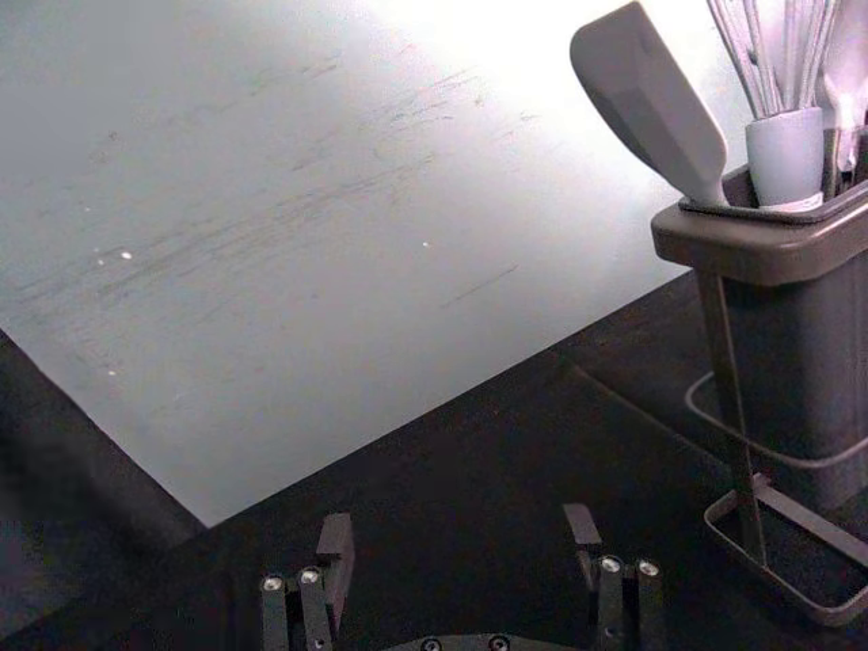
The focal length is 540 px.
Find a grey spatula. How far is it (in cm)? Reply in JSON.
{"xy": [634, 82], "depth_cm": 14.6}
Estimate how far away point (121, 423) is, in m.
0.644
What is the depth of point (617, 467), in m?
0.313
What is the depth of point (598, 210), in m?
0.777
